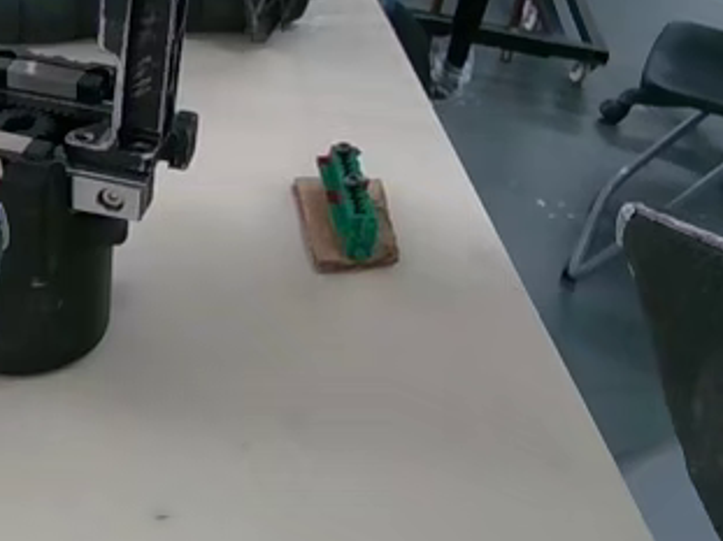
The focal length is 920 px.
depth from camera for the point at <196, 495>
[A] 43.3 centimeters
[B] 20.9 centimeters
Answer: B
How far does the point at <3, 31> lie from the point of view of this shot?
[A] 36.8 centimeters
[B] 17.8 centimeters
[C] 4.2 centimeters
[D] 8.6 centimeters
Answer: A
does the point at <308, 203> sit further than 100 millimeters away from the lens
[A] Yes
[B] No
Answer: A
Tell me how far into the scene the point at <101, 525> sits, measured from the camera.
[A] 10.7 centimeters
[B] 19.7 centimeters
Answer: B
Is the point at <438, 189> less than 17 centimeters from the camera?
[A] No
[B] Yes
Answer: A
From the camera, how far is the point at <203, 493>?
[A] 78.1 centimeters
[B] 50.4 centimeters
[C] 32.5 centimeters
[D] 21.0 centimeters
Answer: D
